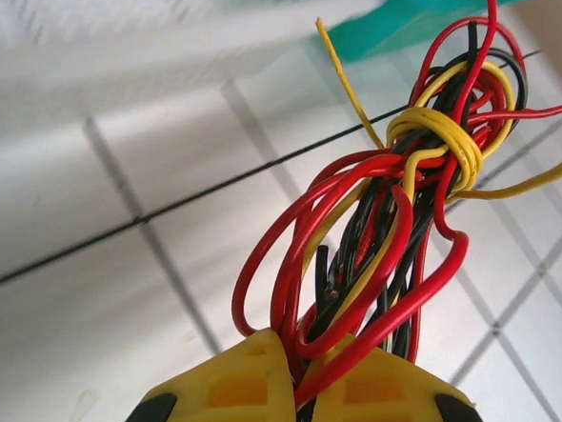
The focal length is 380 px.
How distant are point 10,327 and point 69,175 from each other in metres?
0.081

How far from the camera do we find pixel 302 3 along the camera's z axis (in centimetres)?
17.9

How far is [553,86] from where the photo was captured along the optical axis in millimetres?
513

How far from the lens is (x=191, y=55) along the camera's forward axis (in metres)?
0.148

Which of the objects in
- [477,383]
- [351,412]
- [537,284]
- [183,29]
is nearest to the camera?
[351,412]

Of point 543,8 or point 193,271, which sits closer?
point 193,271

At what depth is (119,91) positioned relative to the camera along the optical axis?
7.73 inches

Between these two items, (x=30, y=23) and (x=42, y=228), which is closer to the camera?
(x=42, y=228)

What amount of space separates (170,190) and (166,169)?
1.5cm

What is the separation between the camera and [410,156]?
11.5 centimetres

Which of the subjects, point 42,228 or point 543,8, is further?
point 543,8

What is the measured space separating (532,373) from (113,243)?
33.2 centimetres

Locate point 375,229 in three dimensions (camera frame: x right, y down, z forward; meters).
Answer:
(0.028, 0.005, 0.110)

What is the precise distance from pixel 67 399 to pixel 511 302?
0.331 metres

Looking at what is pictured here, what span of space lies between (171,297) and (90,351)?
0.046 meters

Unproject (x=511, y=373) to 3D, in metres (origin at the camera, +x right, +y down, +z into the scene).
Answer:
(0.181, 0.128, 0.289)

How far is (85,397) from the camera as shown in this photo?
17.5 cm

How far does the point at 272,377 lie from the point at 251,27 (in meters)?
0.144

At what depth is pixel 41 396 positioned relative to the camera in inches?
6.64

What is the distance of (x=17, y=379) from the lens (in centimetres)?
16.7

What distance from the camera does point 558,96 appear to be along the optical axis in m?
0.506

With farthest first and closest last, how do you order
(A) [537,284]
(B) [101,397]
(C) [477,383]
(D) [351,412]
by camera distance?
(A) [537,284] > (C) [477,383] > (B) [101,397] > (D) [351,412]

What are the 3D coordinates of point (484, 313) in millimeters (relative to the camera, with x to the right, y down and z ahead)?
(166, 84, 301)
